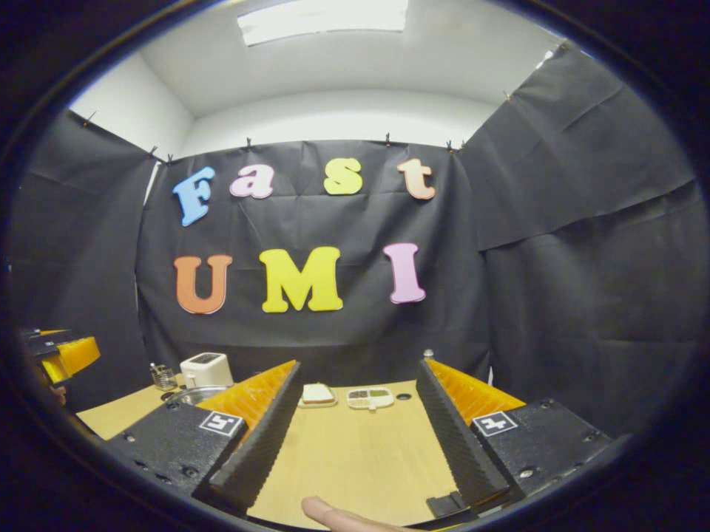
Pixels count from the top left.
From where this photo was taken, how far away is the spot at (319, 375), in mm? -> around 948 millimeters
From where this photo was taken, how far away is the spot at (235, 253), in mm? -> around 1010 millimeters
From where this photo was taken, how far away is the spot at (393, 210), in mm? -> around 1118 millimeters
